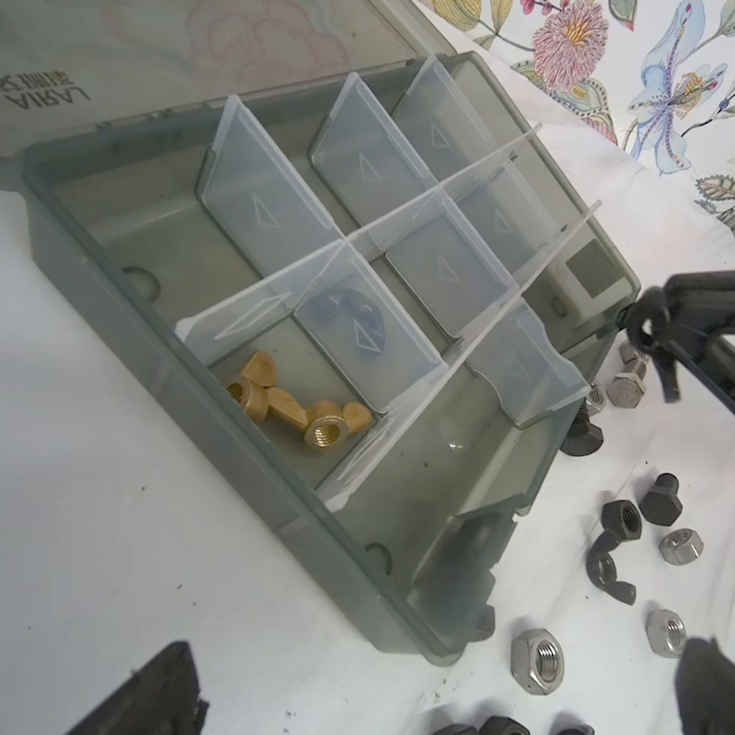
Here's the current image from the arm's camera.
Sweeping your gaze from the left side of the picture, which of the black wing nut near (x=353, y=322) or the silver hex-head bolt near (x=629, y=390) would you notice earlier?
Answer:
the black wing nut
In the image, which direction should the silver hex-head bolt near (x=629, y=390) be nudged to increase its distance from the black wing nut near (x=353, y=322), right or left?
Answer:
right
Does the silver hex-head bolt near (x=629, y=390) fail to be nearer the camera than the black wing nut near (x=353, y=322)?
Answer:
yes
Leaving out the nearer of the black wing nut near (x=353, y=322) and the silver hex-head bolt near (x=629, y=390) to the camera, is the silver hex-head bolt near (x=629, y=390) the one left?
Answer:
yes
